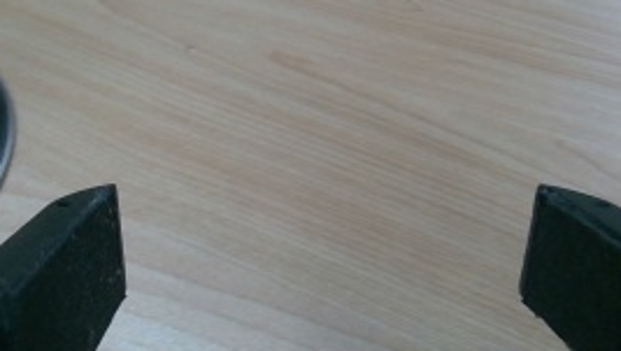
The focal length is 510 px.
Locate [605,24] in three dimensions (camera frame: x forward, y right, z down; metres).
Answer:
(0.236, 0.133, -0.068)

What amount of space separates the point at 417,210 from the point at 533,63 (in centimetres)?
9.4

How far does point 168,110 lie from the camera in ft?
0.64

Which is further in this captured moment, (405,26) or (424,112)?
(405,26)

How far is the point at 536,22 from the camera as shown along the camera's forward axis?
9.25 inches

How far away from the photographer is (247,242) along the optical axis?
16.3 cm

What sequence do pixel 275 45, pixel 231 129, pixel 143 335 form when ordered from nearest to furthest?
pixel 143 335 < pixel 231 129 < pixel 275 45

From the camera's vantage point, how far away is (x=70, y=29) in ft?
0.72

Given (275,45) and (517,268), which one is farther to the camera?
(275,45)

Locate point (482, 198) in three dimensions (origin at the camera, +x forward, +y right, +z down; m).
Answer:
(0.178, 0.059, 0.008)

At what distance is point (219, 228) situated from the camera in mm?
165

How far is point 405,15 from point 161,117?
0.395 feet

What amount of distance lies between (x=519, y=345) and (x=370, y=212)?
59 mm

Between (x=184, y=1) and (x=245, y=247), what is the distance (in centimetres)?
13.2

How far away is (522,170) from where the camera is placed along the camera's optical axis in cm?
18.6

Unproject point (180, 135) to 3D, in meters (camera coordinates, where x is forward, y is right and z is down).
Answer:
(0.187, -0.049, -0.015)

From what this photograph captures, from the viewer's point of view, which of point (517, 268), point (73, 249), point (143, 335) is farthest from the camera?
point (517, 268)

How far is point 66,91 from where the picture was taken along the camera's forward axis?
0.647ft

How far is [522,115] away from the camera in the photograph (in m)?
0.20

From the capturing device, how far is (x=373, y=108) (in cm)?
20.0

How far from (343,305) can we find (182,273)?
0.165 ft

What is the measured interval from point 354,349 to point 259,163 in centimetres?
7.2
